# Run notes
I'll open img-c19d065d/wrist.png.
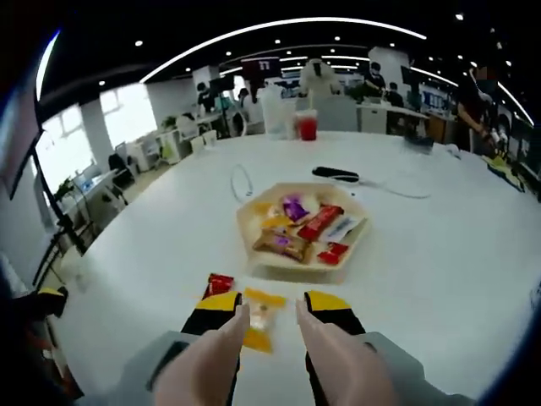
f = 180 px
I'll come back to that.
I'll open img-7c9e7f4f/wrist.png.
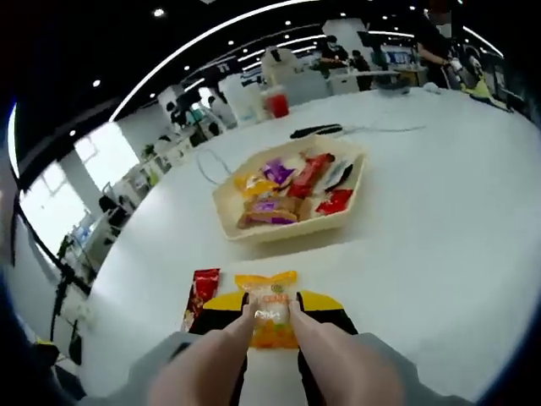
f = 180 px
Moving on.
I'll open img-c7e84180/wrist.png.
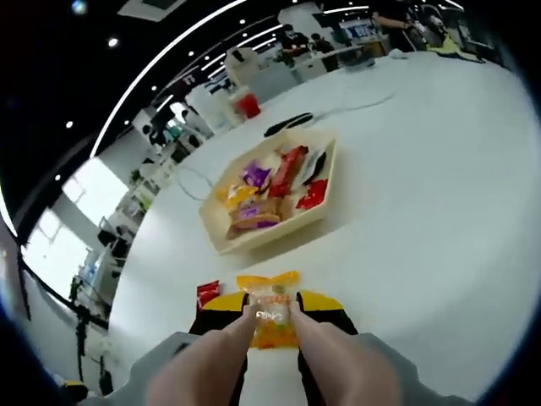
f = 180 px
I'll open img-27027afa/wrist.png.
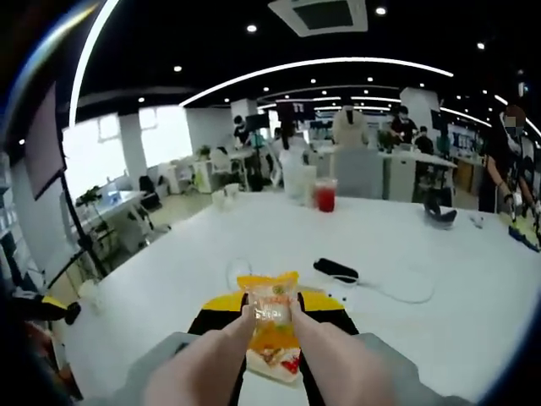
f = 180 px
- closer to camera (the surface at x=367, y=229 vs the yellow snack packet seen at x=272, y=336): yellow snack packet seen at x=272, y=336
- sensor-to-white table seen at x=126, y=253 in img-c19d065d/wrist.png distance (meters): 0.298
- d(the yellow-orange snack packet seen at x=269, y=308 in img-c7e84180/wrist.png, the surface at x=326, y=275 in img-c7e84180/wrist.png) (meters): 0.054
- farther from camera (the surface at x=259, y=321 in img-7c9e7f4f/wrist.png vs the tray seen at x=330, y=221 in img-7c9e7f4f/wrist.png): tray seen at x=330, y=221 in img-7c9e7f4f/wrist.png
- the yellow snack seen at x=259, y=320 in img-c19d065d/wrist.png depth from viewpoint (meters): 0.167
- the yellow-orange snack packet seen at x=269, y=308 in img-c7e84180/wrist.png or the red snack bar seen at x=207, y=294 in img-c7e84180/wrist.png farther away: red snack bar
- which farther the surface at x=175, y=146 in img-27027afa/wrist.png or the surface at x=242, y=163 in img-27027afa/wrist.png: surface at x=175, y=146 in img-27027afa/wrist.png
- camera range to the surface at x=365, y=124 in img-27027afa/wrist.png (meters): 1.796
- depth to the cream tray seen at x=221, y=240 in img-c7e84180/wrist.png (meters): 0.206
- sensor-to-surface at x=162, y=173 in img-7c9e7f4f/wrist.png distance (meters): 3.099
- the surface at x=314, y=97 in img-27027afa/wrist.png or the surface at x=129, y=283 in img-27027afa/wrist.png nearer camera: surface at x=129, y=283 in img-27027afa/wrist.png
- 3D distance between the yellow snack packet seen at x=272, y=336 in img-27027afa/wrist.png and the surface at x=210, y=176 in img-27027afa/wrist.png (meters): 3.898
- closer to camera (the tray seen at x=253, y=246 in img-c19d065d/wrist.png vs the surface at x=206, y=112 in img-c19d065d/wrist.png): tray seen at x=253, y=246 in img-c19d065d/wrist.png
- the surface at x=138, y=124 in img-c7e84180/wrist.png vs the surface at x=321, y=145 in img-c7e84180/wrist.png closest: surface at x=321, y=145 in img-c7e84180/wrist.png
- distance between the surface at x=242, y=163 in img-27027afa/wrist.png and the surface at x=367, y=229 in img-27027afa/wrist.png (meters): 3.343
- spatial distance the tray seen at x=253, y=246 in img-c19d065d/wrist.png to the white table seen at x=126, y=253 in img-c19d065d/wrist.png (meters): 0.313
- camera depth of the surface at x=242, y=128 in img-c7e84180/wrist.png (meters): 0.606
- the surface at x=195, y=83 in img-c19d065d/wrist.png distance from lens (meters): 4.573
